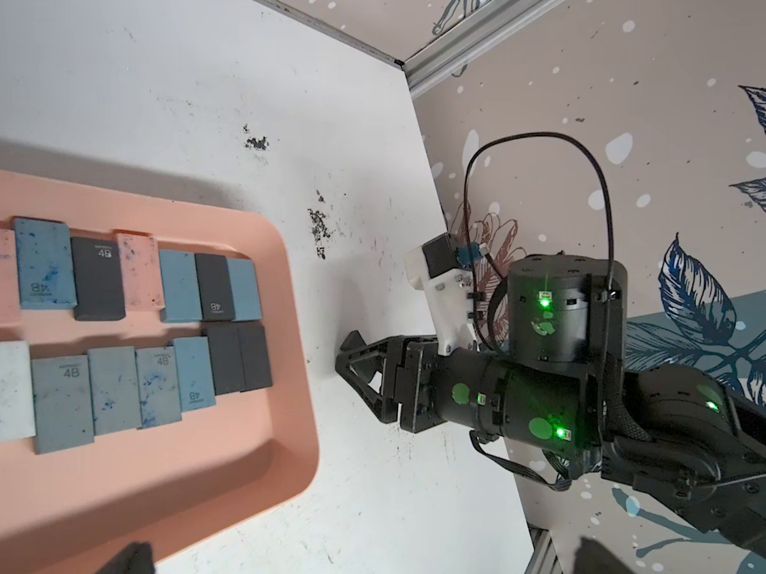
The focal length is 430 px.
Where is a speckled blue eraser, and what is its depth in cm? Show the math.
Pixel: (45, 248)
Edges: (40, 220), (49, 309)
Span in pixels = sqrt((49 - 40)**2 + (309 - 220)**2) = 89 px
True span ~ 4.6 cm
Distance from the camera = focal length * true span / span in pixels = 430 * 4.6 / 89 = 22.2 cm
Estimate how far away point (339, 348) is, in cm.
41.2
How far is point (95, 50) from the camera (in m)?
0.287
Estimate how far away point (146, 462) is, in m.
0.258
